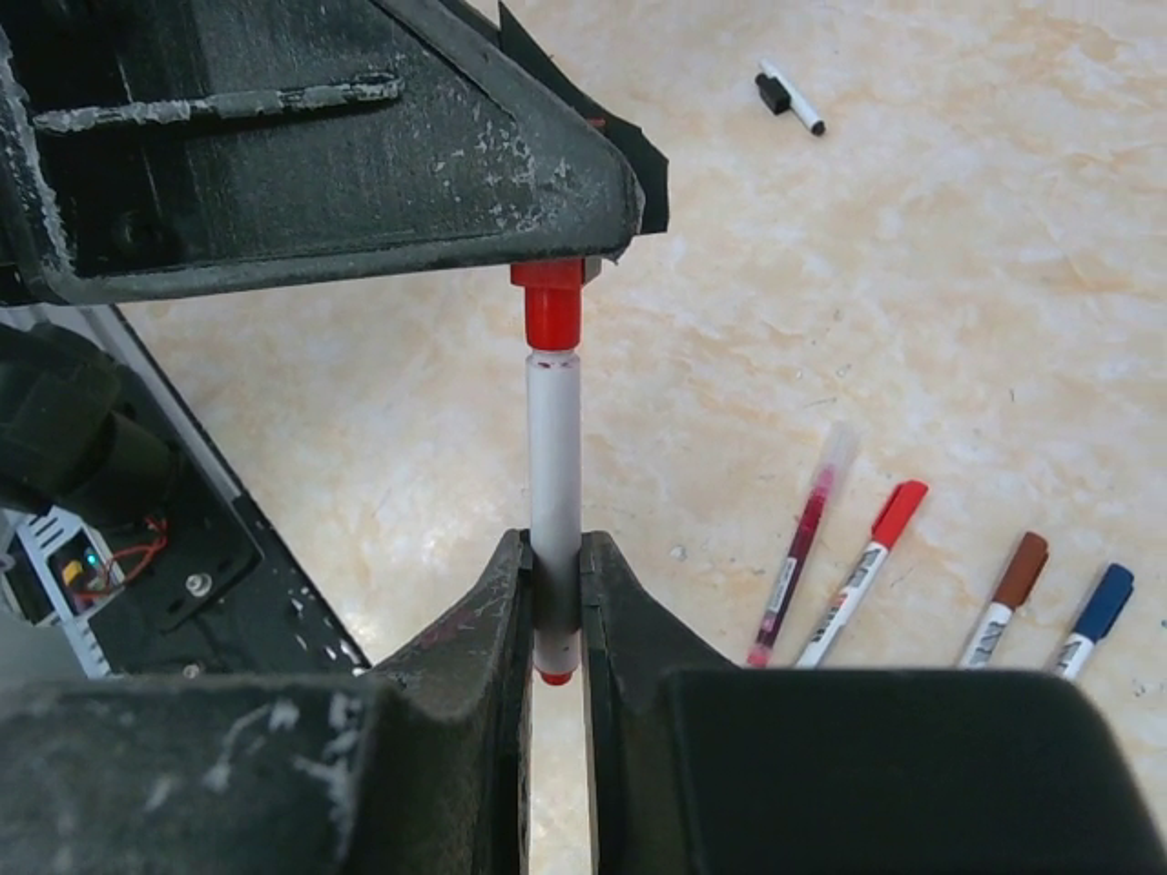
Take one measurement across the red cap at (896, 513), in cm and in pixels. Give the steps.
Actual span ≈ 3.9 cm
Endpoints: (879, 542), (916, 481)
Span in pixels = √((916 - 879)² + (542 - 481)²) = 71 px
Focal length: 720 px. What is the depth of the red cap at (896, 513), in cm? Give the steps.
Distance from the camera = focal length × actual span / span in pixels = 720 × 3.9 / 71 = 39.5 cm
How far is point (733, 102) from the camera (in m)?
0.515
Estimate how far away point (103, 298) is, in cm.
10.1
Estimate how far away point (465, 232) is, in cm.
10.1
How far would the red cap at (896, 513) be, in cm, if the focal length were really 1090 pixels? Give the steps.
Distance from the camera = focal length × actual span / span in pixels = 1090 × 3.9 / 71 = 59.9 cm
